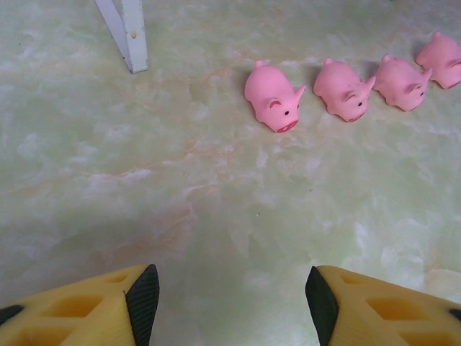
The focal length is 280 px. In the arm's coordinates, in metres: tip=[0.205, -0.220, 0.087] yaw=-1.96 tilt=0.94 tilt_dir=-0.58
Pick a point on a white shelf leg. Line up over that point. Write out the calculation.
White shelf leg: at (130, 36)
Spot straight below the gripper: (203, 274)
Error right in the picture ≈ -0.055 m
Error up in the picture ≈ 0.128 m
Picture right, in the arm's axes = (cos(yaw), sin(yaw)) = (cos(-1.96), sin(-1.96)) = (-0.379, -0.925)
Picture up, in the arm's axes = (-sin(yaw), cos(yaw)) = (0.925, -0.379)
Move = error right · picture right + error up · picture up = -0.055 · (-0.379, -0.925) + 0.128 · (0.925, -0.379) = (0.139, 0.002) m
Goal = tip + move = (0.205, -0.220) + (0.139, 0.002) = (0.344, -0.218) m
Length of the move = √(0.139² + 0.002²) = 0.139 m
Lined up to begin with (within 0.02 m)? 0.139 ≥ 0.02, so no
